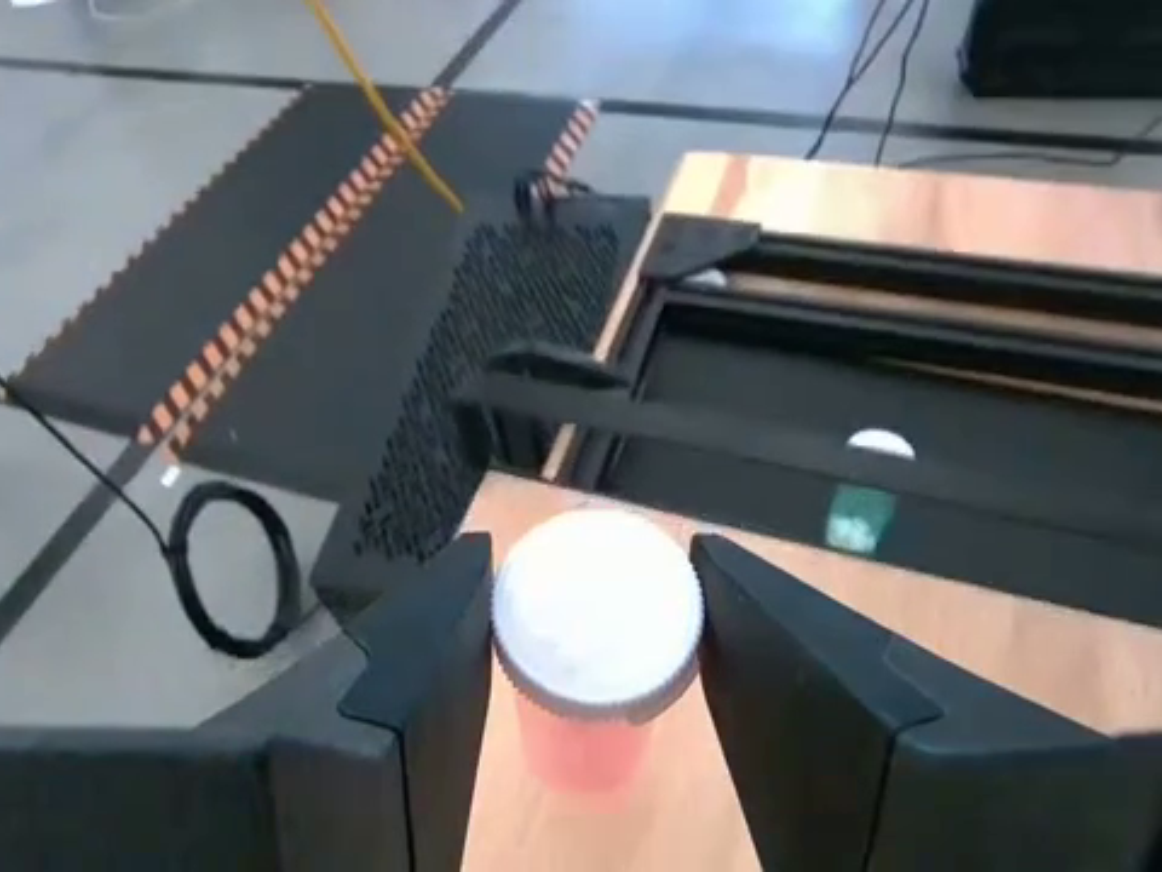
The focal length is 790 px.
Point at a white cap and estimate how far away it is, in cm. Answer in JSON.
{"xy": [596, 592], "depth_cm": 10.6}
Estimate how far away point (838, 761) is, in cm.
6.6
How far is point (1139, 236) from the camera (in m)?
0.456
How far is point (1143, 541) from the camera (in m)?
0.154
